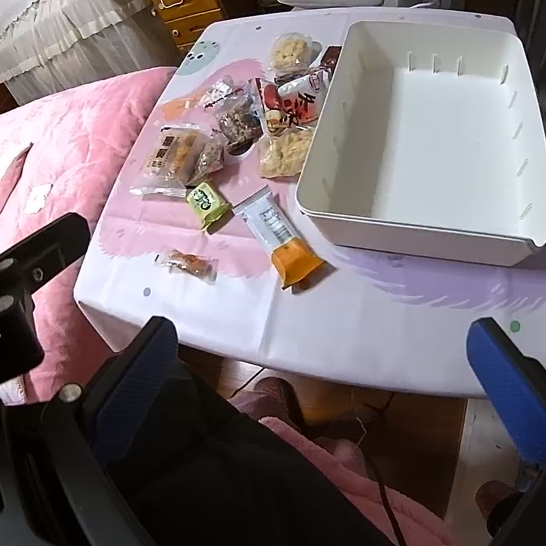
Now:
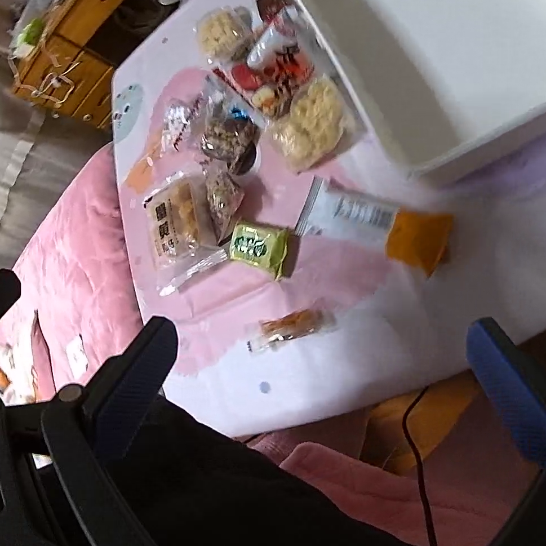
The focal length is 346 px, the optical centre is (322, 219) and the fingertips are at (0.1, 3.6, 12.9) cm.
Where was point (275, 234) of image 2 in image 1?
[221, 202]
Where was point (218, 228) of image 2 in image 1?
[193, 176]
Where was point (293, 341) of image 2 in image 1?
[184, 273]
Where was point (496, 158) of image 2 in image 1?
[382, 248]
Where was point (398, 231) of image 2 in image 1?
[285, 248]
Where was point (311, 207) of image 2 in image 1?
[252, 201]
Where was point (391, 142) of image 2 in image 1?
[314, 191]
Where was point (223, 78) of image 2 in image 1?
[259, 87]
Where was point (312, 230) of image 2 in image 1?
[242, 215]
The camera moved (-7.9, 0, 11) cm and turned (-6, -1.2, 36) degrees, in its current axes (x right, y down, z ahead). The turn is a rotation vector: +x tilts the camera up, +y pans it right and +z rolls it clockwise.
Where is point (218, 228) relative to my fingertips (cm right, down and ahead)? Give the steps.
Match in image 1: (193, 176)
Lens distortion: too large to triangulate
Estimated depth ~ 35.8 cm
Right of the camera ~ -11.1 cm
Down from the camera ~ 1.0 cm
From the fingertips = (right, down, depth) - fingertips = (-11.1, 1.0, 35.8) - (0.1, 3.6, 12.9) = (-11.2, -2.6, 22.9) cm
Between the fingers? no
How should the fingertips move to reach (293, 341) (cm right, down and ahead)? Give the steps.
Match in image 1: (184, 273)
Lens distortion: too large to triangulate
Estimated depth ~ 31.7 cm
Right of the camera ~ -2.7 cm
Down from the camera ~ 11.7 cm
From the fingertips = (right, down, depth) - fingertips = (-2.7, 11.7, 31.7) - (0.1, 3.6, 12.9) = (-2.8, 8.1, 18.8) cm
Between the fingers? no
